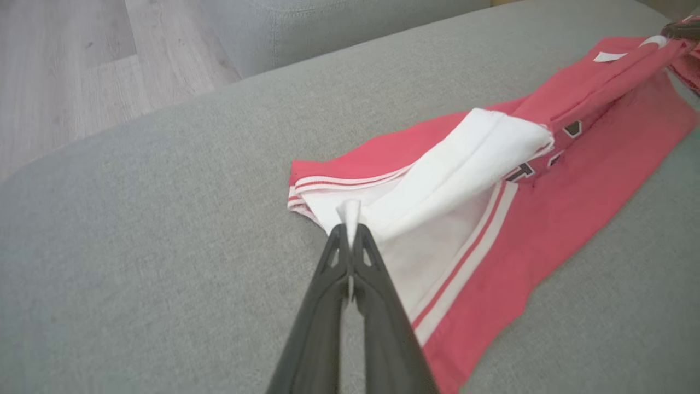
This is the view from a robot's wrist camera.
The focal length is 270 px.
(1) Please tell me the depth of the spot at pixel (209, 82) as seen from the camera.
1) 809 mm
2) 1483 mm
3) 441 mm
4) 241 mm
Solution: 1)
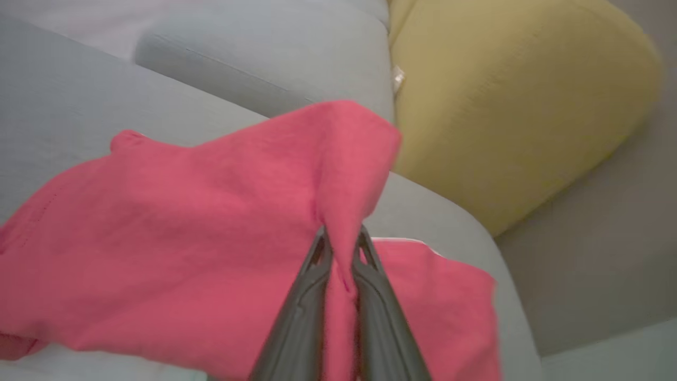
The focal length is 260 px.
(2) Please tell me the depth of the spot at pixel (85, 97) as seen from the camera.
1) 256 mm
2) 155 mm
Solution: 1)
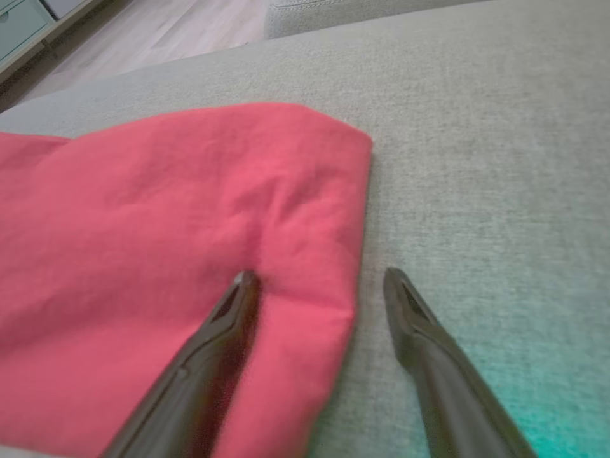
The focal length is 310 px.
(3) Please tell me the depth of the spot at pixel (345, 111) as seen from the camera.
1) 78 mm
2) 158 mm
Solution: 2)
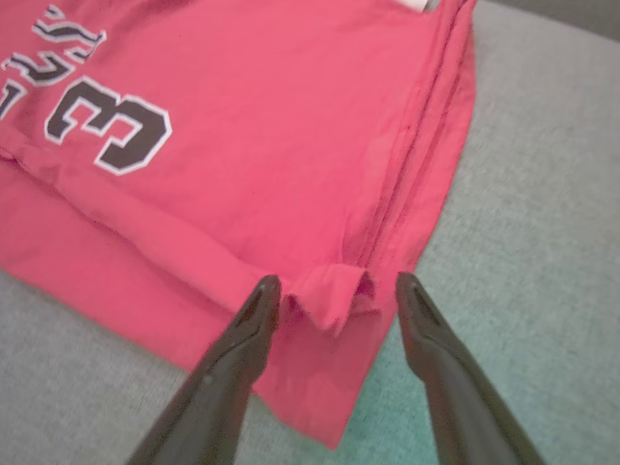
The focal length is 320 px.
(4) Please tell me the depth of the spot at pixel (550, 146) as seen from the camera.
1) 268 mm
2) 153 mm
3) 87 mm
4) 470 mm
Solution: 2)
